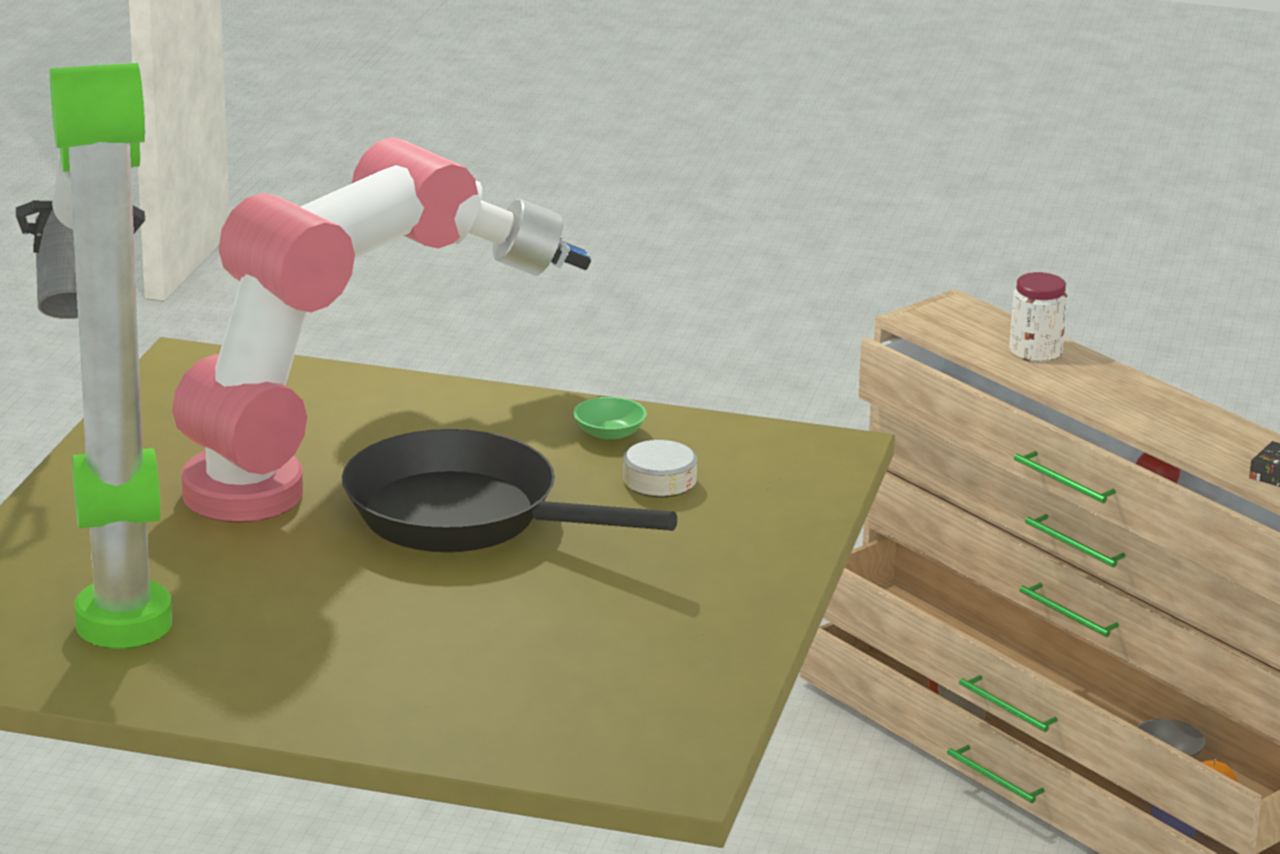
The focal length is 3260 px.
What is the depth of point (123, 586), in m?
3.393
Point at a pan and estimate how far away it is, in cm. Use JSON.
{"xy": [467, 491], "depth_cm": 373.0}
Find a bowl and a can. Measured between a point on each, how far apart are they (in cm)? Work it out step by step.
Bowl: at (609, 417), depth ≈ 390.2 cm
Can: at (660, 468), depth ≈ 372.2 cm
Difference in the image plane ≈ 8.4 cm
Depth difference = 390.2 - 372.2 = 18.0 cm
Straight-line distance = sqrt(difference in the image plane^2 + depth difference^2) = sqrt(8.4^2 + 18.0^2) = 19.9 cm
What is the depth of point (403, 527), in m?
3.582
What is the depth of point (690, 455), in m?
3.753
